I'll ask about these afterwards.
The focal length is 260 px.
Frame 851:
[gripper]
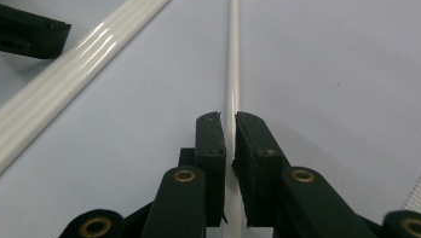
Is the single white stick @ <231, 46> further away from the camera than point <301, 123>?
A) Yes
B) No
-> A
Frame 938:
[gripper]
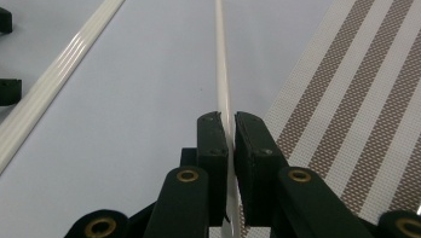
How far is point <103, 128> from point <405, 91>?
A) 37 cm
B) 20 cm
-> B
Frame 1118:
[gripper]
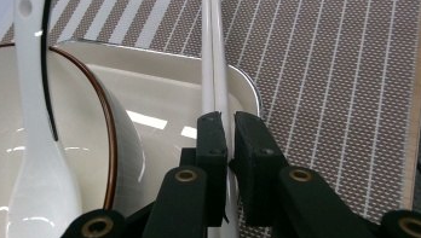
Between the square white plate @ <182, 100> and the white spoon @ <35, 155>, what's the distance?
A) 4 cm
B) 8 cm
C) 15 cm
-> B
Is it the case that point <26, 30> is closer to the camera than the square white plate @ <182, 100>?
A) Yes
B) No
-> A
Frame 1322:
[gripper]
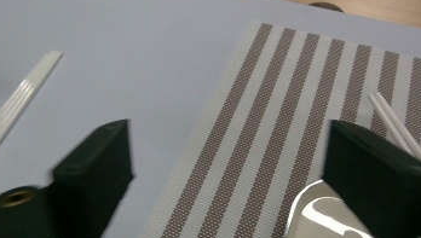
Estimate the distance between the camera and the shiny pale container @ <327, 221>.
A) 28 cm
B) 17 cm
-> B
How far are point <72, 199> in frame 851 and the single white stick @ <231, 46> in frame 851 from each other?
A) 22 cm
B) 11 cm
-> B
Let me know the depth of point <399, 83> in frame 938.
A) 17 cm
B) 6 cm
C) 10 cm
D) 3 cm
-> A
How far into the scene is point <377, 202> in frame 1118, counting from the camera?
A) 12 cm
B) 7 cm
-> A
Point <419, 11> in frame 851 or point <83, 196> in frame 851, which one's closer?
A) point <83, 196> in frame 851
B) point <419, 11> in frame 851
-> A
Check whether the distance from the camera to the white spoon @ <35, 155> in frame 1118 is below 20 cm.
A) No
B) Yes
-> B
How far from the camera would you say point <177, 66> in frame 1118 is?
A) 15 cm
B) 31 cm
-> A
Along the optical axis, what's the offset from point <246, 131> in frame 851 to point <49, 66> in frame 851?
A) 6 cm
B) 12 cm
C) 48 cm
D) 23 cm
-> A
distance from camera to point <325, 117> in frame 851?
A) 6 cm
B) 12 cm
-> B
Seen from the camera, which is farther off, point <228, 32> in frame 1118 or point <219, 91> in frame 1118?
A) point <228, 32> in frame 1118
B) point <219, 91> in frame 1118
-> A
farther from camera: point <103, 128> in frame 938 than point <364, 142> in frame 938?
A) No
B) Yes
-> B
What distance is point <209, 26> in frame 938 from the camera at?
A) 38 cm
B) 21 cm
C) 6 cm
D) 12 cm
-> B
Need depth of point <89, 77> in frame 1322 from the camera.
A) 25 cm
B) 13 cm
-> A
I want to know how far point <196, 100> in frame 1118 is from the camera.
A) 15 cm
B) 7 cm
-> A
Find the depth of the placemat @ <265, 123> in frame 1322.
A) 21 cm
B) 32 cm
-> A
